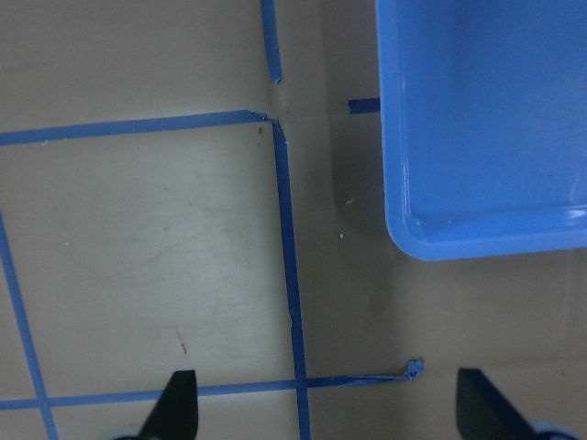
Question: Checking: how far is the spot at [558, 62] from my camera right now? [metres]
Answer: I'd say 0.322 metres.

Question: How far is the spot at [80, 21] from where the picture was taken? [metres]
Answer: I'd estimate 0.317 metres.

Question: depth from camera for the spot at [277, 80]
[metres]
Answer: Roughly 0.327 metres.

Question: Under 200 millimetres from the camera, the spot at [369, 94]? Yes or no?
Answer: no

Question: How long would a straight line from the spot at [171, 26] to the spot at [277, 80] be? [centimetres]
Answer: The distance is about 8.8 centimetres.

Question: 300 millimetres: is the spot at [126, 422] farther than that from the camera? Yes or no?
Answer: yes

